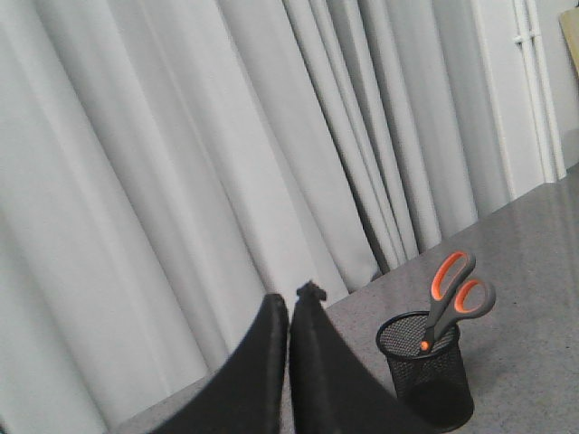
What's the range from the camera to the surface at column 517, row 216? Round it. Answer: 38 inches
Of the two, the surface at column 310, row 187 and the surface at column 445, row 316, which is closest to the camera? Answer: the surface at column 445, row 316
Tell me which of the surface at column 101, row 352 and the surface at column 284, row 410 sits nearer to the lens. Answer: the surface at column 284, row 410
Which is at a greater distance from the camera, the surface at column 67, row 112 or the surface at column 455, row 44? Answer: the surface at column 455, row 44
